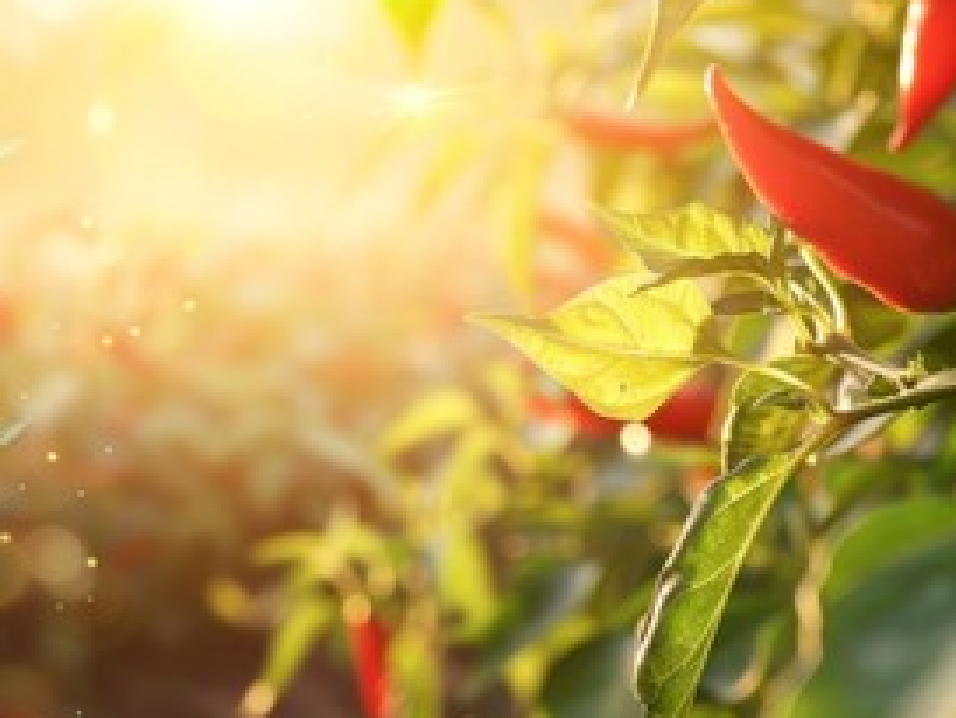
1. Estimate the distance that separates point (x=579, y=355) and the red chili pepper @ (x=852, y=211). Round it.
7 centimeters.
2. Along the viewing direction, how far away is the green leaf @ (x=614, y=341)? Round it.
63 centimeters.
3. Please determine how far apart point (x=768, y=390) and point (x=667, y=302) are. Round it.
3 centimeters.
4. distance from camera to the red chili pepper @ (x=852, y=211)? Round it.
59 centimeters.
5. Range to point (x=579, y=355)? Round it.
63 centimeters.
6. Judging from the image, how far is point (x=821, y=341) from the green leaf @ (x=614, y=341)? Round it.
5 centimeters.
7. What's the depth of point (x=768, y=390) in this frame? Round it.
63 centimeters.
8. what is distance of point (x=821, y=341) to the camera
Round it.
62 centimeters.
